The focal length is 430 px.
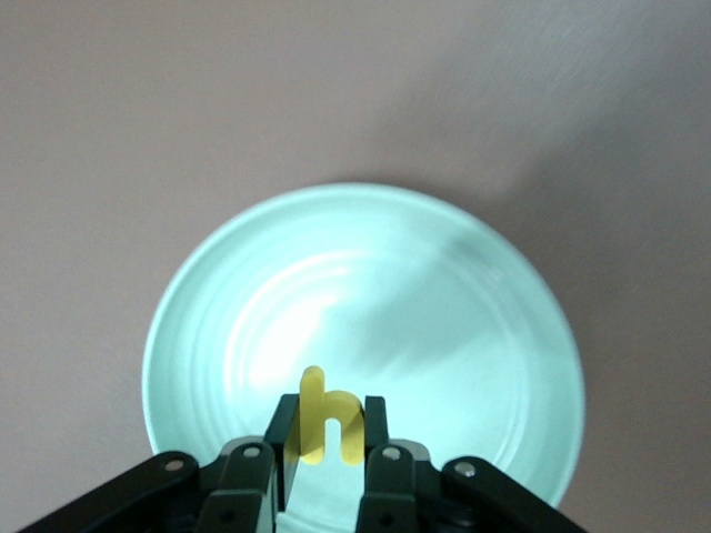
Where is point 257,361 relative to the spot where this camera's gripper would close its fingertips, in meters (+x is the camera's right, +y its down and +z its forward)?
(-0.041, -0.017, 0.052)

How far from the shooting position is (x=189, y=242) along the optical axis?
22.0cm

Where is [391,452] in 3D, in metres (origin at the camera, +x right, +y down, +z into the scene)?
(0.009, 0.050, 0.118)

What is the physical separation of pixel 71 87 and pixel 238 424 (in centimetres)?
19.2

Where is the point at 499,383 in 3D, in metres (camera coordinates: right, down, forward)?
(0.066, 0.053, 0.201)

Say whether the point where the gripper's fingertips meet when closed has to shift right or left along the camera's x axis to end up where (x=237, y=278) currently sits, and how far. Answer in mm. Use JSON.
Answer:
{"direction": "left", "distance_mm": 48}

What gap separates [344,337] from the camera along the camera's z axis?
0.209 meters

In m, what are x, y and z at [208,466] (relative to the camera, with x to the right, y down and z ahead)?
(-0.042, 0.054, 0.119)

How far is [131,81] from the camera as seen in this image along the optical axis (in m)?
0.213

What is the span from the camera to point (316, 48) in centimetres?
20.2

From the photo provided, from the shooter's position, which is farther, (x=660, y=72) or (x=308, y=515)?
(x=308, y=515)

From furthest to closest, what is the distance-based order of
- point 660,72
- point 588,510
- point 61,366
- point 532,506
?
point 61,366 → point 588,510 → point 660,72 → point 532,506

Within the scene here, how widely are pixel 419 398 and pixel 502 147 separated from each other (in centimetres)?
12.5

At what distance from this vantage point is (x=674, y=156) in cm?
19.2

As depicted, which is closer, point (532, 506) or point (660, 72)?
point (532, 506)

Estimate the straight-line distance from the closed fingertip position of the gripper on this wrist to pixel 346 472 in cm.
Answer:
6.7

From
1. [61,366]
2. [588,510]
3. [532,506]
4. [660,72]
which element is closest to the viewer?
[532,506]

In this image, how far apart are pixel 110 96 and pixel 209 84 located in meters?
0.053

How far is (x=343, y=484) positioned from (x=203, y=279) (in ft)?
0.410

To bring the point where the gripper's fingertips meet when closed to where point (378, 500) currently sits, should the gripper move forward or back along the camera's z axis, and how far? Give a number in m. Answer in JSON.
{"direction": "back", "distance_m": 0.073}

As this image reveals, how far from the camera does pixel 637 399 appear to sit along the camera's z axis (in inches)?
8.14

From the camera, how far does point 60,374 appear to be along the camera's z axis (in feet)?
0.780

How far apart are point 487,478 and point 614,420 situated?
5.56 inches

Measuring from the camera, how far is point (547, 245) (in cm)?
20.2

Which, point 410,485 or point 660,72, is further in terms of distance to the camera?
point 660,72

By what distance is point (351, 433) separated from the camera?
153 mm

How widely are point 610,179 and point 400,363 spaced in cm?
12.9
